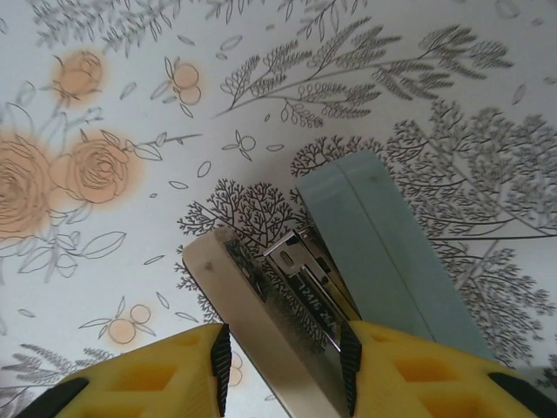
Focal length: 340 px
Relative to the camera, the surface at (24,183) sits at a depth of 14.1 centimeters.
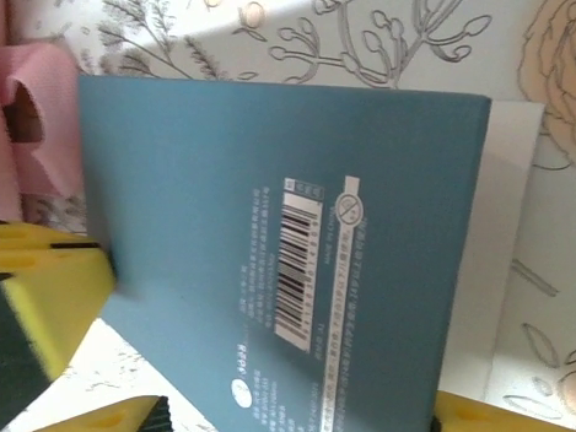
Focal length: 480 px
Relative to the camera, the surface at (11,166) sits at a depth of 20.8 centimeters.
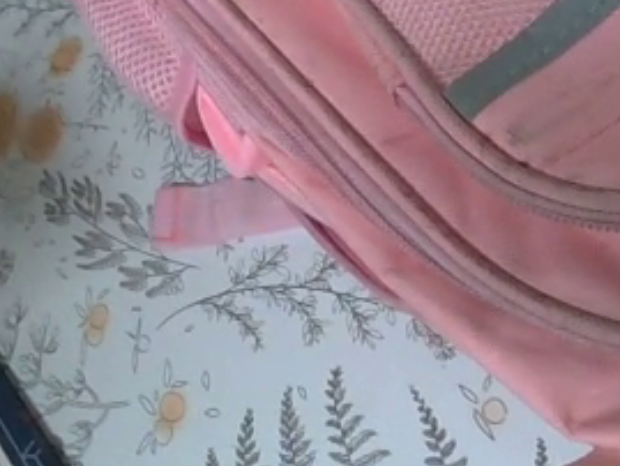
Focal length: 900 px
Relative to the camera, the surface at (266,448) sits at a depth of 30.4 centimeters.
